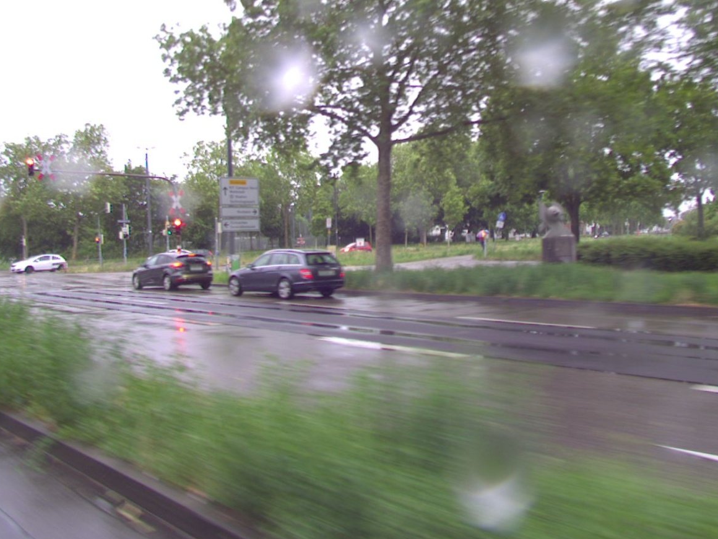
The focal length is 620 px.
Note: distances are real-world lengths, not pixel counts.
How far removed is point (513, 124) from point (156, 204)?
193ft

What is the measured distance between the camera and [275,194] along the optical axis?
2809 inches

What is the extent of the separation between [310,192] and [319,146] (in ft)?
150

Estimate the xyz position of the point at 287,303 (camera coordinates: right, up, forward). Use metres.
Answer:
(-2.07, -0.98, 18.34)

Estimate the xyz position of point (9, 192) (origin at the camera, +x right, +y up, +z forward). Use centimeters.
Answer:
(-3779, 812, 6880)

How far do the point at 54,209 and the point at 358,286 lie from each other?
60702 mm

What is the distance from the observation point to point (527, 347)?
9509mm

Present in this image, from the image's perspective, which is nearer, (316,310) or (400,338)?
(400,338)

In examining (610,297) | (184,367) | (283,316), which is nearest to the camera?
(610,297)

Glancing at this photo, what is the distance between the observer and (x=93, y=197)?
64.2 m

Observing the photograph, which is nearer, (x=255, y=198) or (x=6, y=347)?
(x=6, y=347)

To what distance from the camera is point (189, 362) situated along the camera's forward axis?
34.2m

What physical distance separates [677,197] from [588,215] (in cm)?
730

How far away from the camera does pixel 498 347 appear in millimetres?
9467

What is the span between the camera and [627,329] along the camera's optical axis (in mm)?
13850

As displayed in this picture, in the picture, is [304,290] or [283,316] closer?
[283,316]

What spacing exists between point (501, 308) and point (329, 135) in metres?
13.7

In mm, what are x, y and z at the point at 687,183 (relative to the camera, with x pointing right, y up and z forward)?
(20011, 5085, 36386)

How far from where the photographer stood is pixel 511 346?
9567 millimetres

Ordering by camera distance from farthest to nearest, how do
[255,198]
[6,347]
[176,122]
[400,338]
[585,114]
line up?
[255,198]
[176,122]
[585,114]
[400,338]
[6,347]

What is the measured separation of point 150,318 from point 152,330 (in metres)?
2.74

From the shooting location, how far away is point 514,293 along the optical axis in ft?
53.9

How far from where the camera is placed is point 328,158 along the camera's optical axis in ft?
77.9
